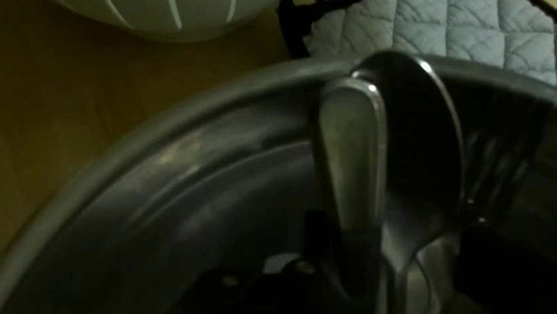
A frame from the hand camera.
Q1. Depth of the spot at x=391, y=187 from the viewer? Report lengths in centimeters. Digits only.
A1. 15.5

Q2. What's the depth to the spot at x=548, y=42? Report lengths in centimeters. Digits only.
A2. 29.1

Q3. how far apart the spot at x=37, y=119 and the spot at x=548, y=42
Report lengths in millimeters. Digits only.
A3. 293

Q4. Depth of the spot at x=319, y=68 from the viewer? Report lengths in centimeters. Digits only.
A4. 15.4

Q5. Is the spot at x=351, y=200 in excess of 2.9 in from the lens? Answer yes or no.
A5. yes

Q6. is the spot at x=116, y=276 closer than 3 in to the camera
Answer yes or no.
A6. no

